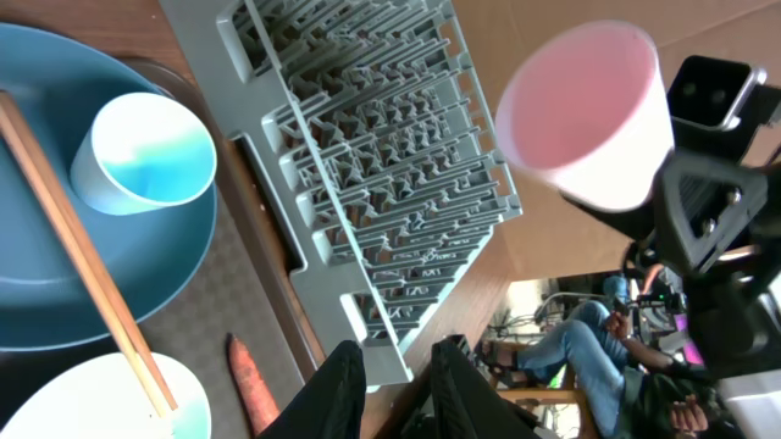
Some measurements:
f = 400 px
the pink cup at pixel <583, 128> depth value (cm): 17
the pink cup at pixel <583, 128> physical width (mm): 82
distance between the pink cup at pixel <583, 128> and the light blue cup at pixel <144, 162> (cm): 31
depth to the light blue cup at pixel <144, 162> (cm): 31
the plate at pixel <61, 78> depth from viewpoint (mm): 274
